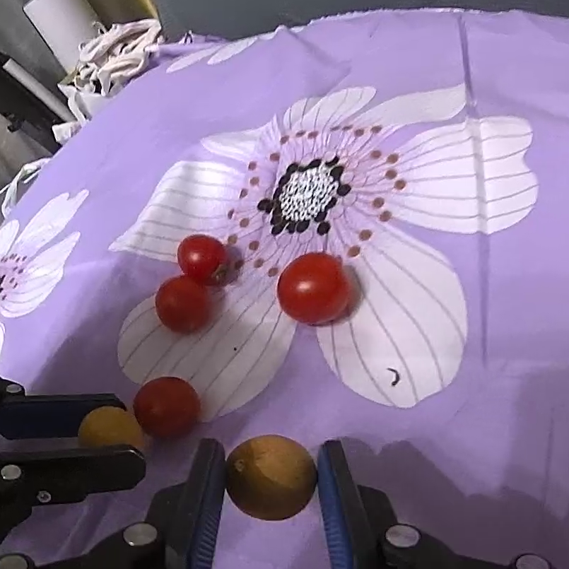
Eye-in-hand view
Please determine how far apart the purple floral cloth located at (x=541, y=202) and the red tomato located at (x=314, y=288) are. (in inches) 4.4 in
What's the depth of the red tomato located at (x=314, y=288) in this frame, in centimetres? 17.8 cm
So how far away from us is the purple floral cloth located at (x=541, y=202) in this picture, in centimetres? 15.9 cm
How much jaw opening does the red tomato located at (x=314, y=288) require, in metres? 0.031 m
